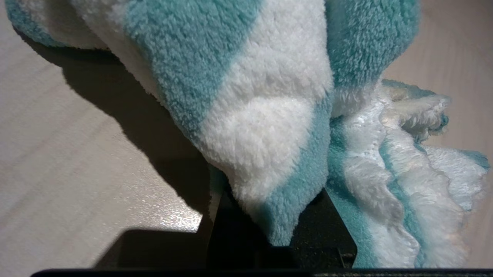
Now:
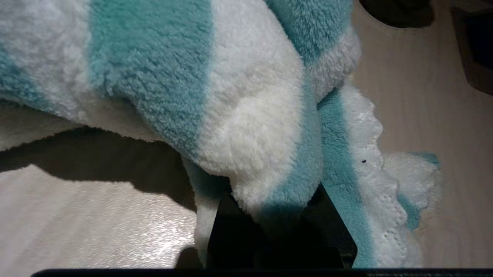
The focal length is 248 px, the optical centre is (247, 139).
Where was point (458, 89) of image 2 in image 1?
out of view
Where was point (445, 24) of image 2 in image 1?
out of view
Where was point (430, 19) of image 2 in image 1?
out of view
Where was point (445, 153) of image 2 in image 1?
out of view
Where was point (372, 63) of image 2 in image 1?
out of view
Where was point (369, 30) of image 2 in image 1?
out of view
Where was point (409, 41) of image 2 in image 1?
out of view
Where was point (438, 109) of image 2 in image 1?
out of view
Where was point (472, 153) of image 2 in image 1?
out of view
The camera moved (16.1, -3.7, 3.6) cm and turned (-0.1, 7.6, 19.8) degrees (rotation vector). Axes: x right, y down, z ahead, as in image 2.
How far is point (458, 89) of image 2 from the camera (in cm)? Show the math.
Match in image 1: out of view, so can't triangulate
Depth by eye ~ 22.8 cm
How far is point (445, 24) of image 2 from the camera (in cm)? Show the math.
Match in image 1: out of view, so can't triangulate
Depth by eye ~ 27.3 cm
